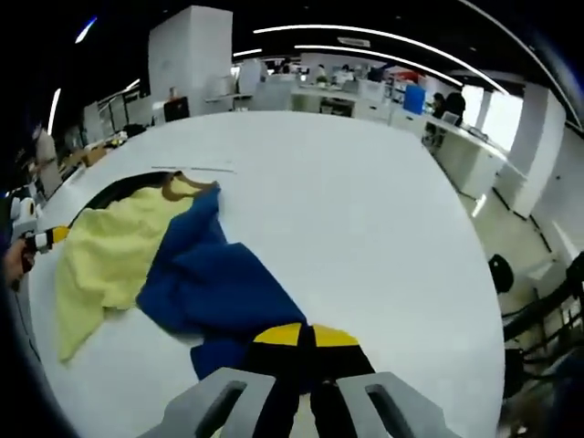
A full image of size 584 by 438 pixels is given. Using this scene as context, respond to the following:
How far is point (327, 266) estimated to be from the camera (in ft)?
0.64

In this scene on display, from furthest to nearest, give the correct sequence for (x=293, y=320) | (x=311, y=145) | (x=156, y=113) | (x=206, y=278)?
(x=156, y=113)
(x=311, y=145)
(x=206, y=278)
(x=293, y=320)

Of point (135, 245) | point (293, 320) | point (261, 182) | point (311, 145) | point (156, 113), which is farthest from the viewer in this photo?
point (156, 113)

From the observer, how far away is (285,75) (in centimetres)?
168.3

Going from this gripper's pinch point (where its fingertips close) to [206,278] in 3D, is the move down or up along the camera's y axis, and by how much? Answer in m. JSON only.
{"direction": "up", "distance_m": 0.020}

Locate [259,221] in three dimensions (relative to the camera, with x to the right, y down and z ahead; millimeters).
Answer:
(-53, -17, 239)

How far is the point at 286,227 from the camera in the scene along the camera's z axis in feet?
0.76

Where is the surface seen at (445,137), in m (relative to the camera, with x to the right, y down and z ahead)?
(2.315, -1.581, 2.188)

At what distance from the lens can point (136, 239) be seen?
193 millimetres

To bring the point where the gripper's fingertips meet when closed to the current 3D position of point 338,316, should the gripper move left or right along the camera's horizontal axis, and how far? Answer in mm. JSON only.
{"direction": "right", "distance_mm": 20}

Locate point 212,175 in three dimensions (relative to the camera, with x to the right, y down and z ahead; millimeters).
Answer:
(-169, -112, 324)

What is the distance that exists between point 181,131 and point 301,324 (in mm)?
884

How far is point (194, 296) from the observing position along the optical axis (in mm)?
136

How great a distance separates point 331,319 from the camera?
0.16 m

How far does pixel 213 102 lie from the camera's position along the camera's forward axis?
2077 mm

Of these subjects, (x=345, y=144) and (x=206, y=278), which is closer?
(x=206, y=278)

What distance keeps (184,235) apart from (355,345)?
0.18m

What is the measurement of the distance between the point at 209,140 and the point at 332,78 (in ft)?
18.24

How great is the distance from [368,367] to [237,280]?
0.365 ft

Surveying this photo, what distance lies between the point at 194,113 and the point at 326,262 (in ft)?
9.75

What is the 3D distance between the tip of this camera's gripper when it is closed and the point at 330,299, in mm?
44

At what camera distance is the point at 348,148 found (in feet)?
1.41

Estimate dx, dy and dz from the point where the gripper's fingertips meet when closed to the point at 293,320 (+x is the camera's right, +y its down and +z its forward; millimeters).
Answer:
(-17, -1, -13)

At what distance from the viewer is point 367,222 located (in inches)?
9.65

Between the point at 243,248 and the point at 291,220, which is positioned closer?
the point at 243,248

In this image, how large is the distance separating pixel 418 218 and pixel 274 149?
1.085 feet
